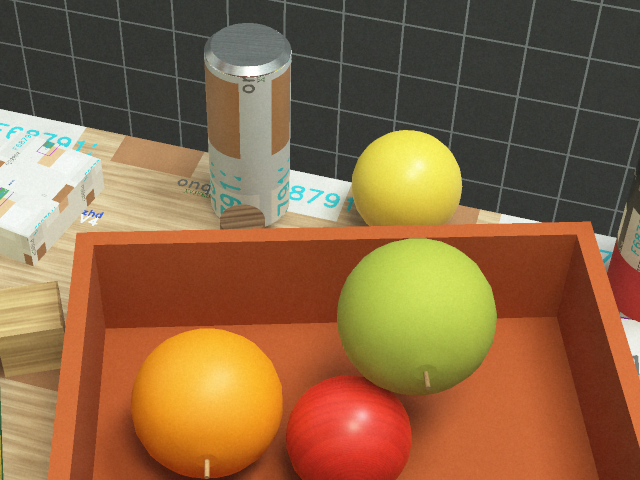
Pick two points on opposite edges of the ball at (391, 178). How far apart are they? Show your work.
True span ~ 6.9 cm
Endpoints: (352, 178), (460, 178)
Span in the image = 460 - 352 = 108 px
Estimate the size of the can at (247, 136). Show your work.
True span ~ 11.8 cm
Endpoints: (247, 23), (247, 204)
Span in the image = 204 - 23 = 181 px
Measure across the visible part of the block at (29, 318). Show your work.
True span ~ 5.1 cm
Endpoints: (24, 286), (37, 371)
Span in the image = sqrt((37 - 24)**2 + (371 - 286)**2) = 86 px
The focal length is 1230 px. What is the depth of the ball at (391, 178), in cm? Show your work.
Depth = focal length * true span / span in the image = 1230 * 6.9 / 108 = 78.6 cm
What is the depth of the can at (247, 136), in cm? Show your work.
Depth = focal length * true span / span in the image = 1230 * 11.8 / 181 = 80.2 cm
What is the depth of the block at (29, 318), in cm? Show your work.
Depth = focal length * true span / span in the image = 1230 * 5.1 / 86 = 72.9 cm
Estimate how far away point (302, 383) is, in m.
0.72
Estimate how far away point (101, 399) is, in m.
0.71
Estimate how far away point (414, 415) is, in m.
0.71
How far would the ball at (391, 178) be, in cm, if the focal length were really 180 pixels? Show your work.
Depth = focal length * true span / span in the image = 180 * 6.9 / 108 = 11.5 cm
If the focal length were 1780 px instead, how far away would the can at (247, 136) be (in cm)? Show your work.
Depth = focal length * true span / span in the image = 1780 * 11.8 / 181 = 116.0 cm
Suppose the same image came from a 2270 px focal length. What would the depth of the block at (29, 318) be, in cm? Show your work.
Depth = focal length * true span / span in the image = 2270 * 5.1 / 86 = 134.6 cm
